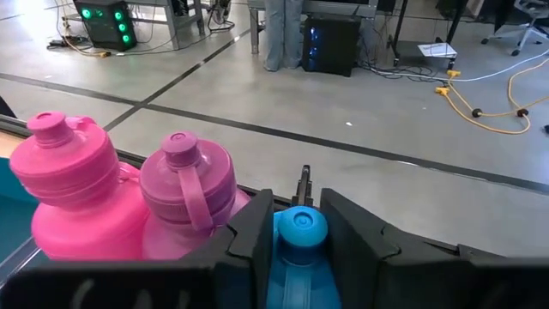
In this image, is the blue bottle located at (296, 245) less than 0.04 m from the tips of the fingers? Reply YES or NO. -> YES
